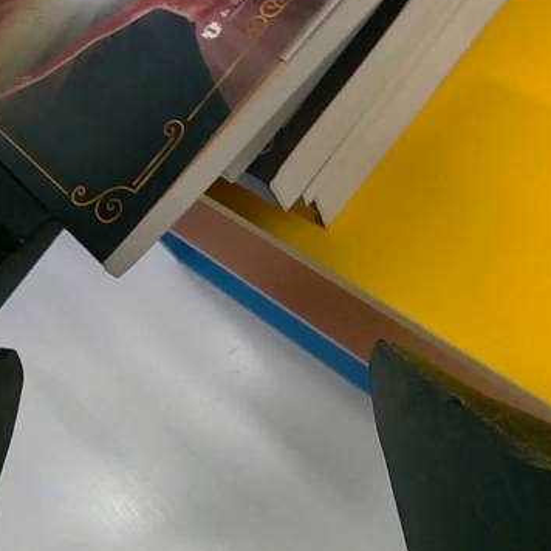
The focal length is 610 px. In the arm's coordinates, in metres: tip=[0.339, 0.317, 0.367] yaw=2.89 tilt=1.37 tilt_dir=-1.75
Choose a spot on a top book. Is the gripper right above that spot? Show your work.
Top book: pixel (141, 48)
Where the gripper would land: (357, 513)
Gap right in the image ≈ -0.008 m
Gap up in the image ≈ 0.085 m
Image right, in the arm's axes = (cos(yaw), sin(yaw)) = (cos(2.89), sin(2.89)) = (-0.969, 0.249)
Image up, in the arm's axes = (-sin(yaw), cos(yaw)) = (-0.249, -0.969)
Move = gap right × image right + gap up × image up = -0.008 × (-0.969, 0.249) + 0.085 × (-0.249, -0.969) = (-0.013, -0.084) m
New position = tip + move = (0.339, 0.317) + (-0.013, -0.084) = (0.326, 0.233) m
Distance to move = √((-0.013)² + (-0.084)²) = 0.085 m
Lined up (within 0.02 m)? 0.085 ≥ 0.02, so no
